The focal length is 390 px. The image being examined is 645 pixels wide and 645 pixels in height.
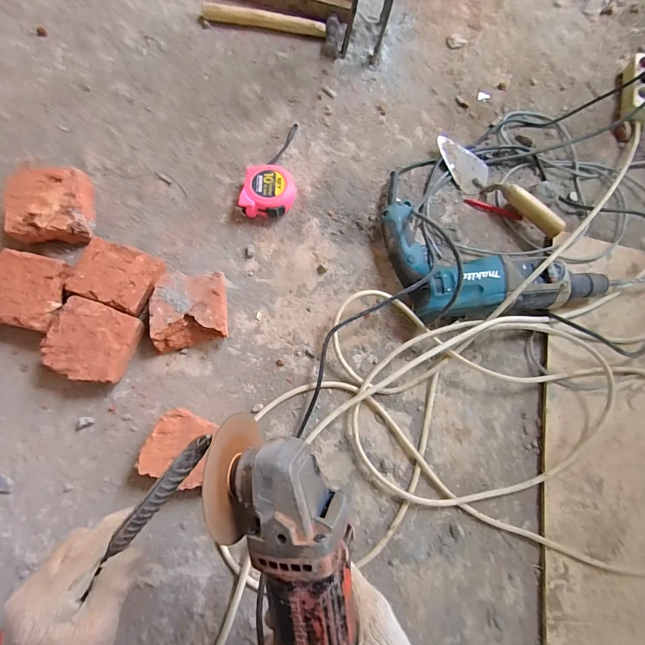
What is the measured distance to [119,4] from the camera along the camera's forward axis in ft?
2.237

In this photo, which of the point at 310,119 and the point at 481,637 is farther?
the point at 310,119

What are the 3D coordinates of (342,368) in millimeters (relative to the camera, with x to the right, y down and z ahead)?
(31, 72, 609)

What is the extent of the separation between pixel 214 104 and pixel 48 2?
313 mm

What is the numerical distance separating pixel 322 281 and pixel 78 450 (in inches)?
17.02

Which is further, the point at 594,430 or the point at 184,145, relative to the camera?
the point at 184,145

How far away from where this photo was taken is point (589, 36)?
0.800 m

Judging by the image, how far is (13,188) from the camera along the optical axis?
21.70 inches

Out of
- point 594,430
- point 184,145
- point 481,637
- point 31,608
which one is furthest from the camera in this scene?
point 184,145

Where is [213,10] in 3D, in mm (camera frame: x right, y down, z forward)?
(-197, -564, 698)

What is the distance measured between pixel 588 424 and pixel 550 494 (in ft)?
0.409

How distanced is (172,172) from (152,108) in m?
0.123

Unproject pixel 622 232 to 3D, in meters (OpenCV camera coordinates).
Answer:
(0.538, -0.161, 0.691)

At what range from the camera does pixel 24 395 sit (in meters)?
0.540

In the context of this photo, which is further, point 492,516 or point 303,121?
point 303,121

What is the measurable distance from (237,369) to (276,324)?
0.093 meters

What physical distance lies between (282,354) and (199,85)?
50.0 centimetres

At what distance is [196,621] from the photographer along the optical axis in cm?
48.8

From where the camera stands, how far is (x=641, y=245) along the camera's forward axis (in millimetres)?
701

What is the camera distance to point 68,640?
0.284m

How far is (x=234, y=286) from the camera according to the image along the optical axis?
627 millimetres

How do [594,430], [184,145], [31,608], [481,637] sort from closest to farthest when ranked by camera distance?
[31,608], [481,637], [594,430], [184,145]

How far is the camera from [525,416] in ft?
2.043
